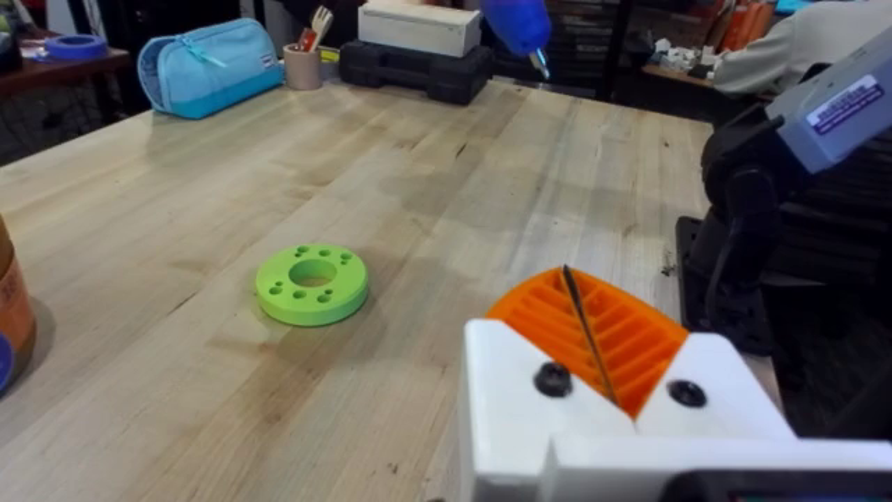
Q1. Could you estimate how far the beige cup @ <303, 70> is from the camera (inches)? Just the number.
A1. 31.7

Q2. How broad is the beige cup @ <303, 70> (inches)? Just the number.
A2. 2.2

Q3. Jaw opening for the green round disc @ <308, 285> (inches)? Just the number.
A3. 3.4

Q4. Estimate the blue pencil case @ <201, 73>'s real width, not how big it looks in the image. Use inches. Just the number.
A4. 4.4

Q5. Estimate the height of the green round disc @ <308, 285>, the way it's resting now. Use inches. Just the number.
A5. 0.8

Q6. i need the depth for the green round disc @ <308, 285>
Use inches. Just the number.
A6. 16.5

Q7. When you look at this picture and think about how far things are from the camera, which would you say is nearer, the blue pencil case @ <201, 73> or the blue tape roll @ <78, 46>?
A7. blue pencil case

